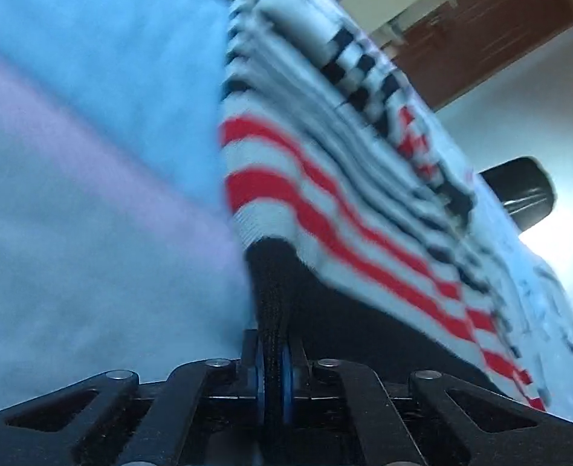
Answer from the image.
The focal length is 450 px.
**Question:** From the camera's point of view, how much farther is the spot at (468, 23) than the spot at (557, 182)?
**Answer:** 1.4 feet.

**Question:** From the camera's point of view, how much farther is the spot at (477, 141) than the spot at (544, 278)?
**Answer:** 8.5 feet.

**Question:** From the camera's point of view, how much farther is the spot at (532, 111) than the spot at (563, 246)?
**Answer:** 2.0 feet.

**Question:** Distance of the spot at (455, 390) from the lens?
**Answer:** 0.3 feet.

